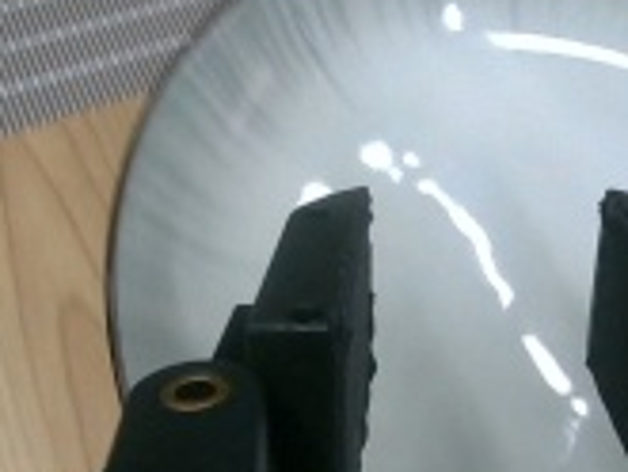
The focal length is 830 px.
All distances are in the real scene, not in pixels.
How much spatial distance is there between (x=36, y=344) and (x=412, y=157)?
0.09 meters

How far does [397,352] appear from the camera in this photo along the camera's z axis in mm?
164

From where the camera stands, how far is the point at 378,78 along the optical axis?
0.18 metres

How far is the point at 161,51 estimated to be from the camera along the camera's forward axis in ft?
0.69

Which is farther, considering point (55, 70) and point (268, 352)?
point (55, 70)

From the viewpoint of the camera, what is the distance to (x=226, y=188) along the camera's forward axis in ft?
0.54

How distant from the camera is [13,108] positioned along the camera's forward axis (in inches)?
7.88

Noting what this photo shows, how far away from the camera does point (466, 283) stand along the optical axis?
6.87 inches

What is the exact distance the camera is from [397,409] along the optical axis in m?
0.16

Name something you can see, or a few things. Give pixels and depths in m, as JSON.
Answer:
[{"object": "white plate", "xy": [626, 150], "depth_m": 0.193}]

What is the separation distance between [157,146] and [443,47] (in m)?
0.07

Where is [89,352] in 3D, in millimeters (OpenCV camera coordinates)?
(-45, 23, 173)

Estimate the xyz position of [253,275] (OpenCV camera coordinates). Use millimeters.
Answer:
(-11, 8, 162)

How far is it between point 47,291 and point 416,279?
7.7cm

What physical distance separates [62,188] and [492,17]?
0.11 m

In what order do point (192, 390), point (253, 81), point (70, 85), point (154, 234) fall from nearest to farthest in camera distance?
point (192, 390)
point (154, 234)
point (253, 81)
point (70, 85)

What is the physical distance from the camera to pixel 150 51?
21.1 centimetres

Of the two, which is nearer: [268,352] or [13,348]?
[268,352]
